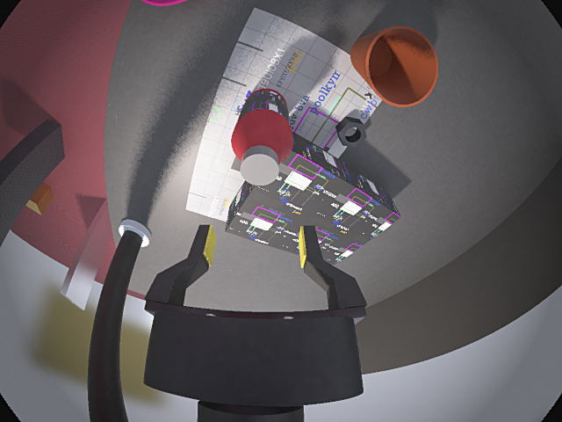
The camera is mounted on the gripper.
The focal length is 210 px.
Please tell me the depth of the cup @ (397, 64) as seen from the camera.

Approximately 18.9 cm.

Estimate the camera's range to pixel (117, 130).

I'd say 25.2 cm.

Which of the nut @ (354, 137) or pixel (206, 35) is the shorter distance from the camera?

Pixel (206, 35) sits closer.

Depth of pixel (281, 48) from the viewer?

19.8 cm, roughly.

Can you tell how far pixel (146, 268) is from the camera?

About 59.7 cm from the camera.

Could you estimate how far the box @ (313, 201) is from the camera?

Maybe 30.2 cm.

Checking: how far is the bottle @ (262, 136) from my camera right now?

I'd estimate 16.1 cm.

